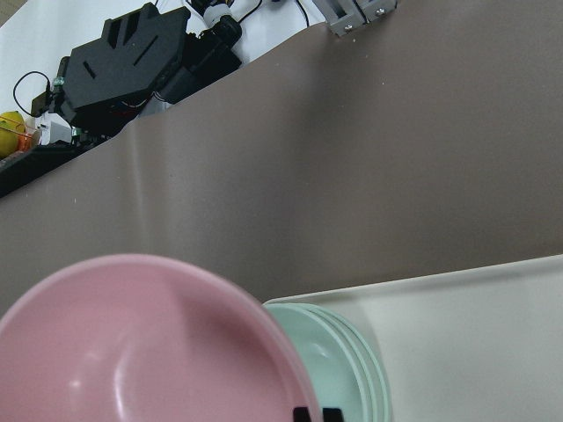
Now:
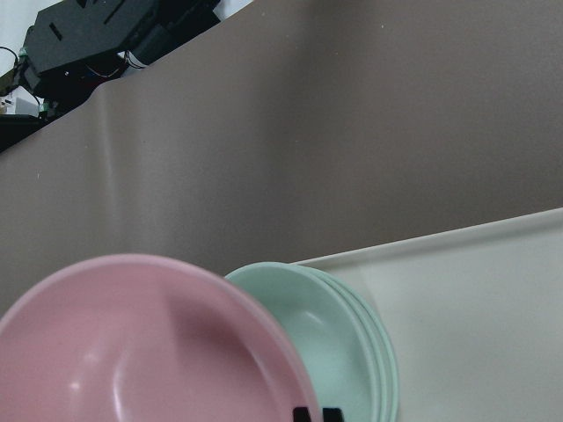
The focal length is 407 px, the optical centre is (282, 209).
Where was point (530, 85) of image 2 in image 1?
[510, 146]
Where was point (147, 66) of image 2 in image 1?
[173, 105]
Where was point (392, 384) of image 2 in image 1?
[385, 409]
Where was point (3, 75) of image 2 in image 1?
[36, 96]
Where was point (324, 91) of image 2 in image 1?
[331, 140]
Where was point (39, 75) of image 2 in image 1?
[75, 110]
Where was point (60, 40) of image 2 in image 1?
[93, 78]
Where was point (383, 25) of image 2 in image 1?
[383, 83]
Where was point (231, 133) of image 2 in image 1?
[249, 172]
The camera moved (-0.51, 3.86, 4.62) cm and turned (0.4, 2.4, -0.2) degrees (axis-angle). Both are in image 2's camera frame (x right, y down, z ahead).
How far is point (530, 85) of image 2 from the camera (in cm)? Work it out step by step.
In image 1: (510, 146)
Lens distortion: small
Without the rotation = (510, 146) rotated by (-0.4, -2.4, 0.2) degrees = (488, 151)
Shift in y = 151 − 85 = 66 px
Pixels from centre = 151 − 209 = -58 px
Depth = (focal length × move down − pixels from centre × move ahead) / shift = (407 × 3.86 − (-58) × 4.62) / 66 = (1571.02 − (-267.96)) / 66 = 1838.98 / 66 = 27.9 cm
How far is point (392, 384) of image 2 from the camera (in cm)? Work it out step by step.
In image 1: (385, 409)
Lens distortion: small
Without the rotation = (385, 409) rotated by (-0.4, -2.4, 0.2) degrees = (367, 411)
Shift in y = 411 − 384 = 27 px
Pixels from centre = 411 − 209 = 202 px
Depth = (focal length × move down − pixels from centre × move ahead) / shift = (407 × 3.86 − 202 × 4.62) / 27 = (1571.02 − 933.24) / 27 = 637.78 / 27 = 23.6 cm
